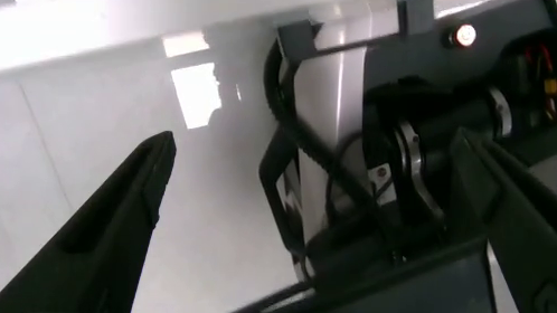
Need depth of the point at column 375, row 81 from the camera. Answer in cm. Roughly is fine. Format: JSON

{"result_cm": 45}

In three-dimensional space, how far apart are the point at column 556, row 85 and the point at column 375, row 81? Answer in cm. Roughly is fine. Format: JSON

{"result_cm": 27}

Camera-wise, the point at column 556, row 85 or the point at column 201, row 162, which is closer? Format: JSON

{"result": "point at column 556, row 85"}

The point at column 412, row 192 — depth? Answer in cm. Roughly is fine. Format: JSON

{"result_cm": 51}

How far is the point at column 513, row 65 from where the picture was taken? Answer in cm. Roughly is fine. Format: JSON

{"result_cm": 51}

